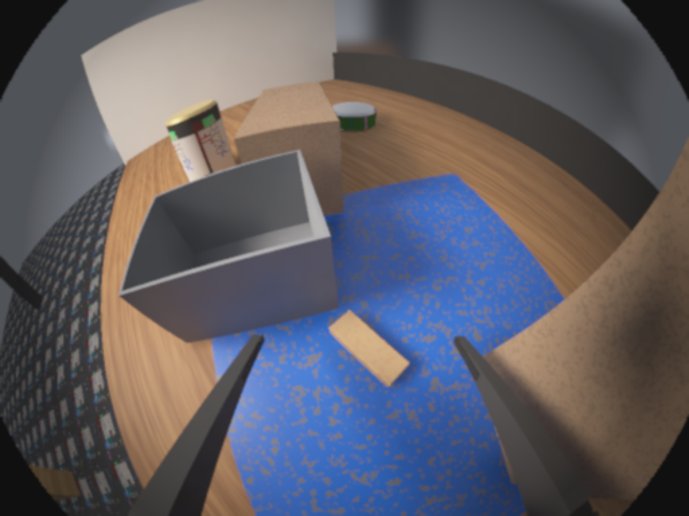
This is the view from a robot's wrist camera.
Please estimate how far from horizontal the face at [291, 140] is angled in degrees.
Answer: 90
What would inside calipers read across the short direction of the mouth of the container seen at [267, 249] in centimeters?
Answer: 9.0
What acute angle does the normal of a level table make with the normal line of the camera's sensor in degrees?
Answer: 37
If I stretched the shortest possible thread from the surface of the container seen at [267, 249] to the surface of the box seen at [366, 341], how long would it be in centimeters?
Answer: 1.0
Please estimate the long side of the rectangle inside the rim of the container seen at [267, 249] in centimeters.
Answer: 12.2
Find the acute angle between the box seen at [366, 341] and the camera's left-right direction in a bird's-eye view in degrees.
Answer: 46
